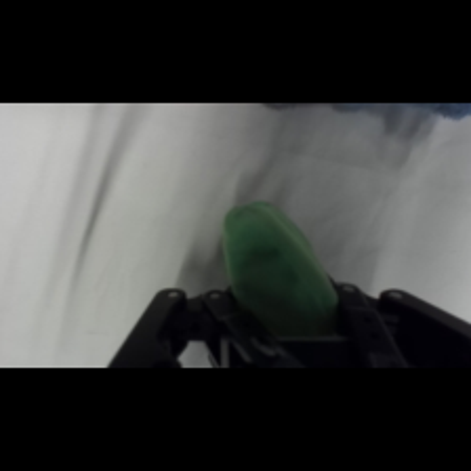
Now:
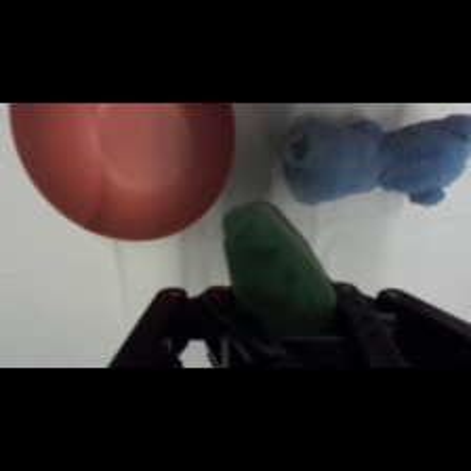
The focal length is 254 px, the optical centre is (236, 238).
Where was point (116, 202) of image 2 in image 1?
out of view
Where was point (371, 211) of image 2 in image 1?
[360, 155]
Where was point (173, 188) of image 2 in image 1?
out of view
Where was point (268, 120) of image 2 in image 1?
out of view
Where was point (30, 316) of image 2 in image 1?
out of view
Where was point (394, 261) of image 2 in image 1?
[379, 251]
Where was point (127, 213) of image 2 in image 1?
out of view
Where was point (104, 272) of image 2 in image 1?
out of view
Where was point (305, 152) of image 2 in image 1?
out of view
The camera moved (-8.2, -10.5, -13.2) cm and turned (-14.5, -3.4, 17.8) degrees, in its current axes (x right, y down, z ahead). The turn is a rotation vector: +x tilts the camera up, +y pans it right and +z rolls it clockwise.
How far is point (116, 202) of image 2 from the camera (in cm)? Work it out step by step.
In image 1: out of view, so can't triangulate
Estimated depth ≈ 26.2 cm
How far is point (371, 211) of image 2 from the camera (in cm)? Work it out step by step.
In image 1: (360, 155)
Lens distortion: small
Without the rotation = (360, 155) rotated by (14.5, 3.4, -17.8) degrees = (351, 27)
Disparity in y = 27 - 211 = -184 px
Pixels from centre = 27 - 238 = -211 px
Depth = (focal length × move down - pixels from centre × move ahead) / disparity = (254 × (-10.5) - (-211) × (-13.2)) / (-184) = (-2667 - 2785.2) / (-184) = -5452.2 / (-184) = 29.6 cm
